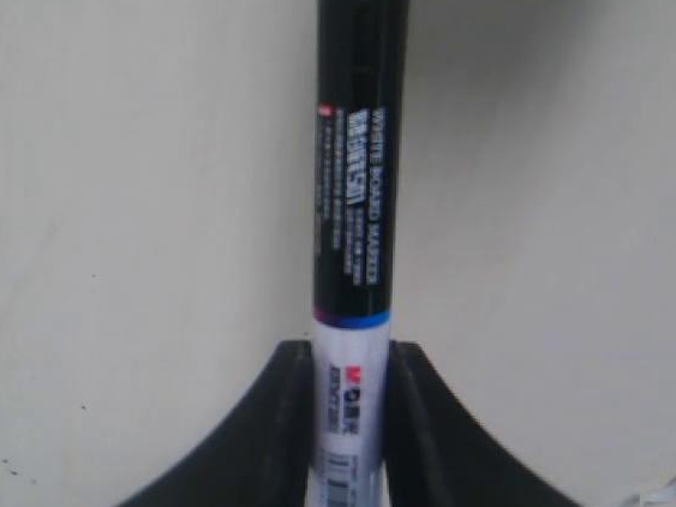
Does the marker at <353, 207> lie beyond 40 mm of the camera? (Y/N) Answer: Y.
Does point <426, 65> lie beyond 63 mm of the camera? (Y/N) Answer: Y.
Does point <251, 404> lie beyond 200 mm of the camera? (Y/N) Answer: N.
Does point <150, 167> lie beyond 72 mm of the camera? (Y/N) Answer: Y.
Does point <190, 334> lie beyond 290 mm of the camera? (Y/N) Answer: N.
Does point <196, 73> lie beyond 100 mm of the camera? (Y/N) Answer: Y.
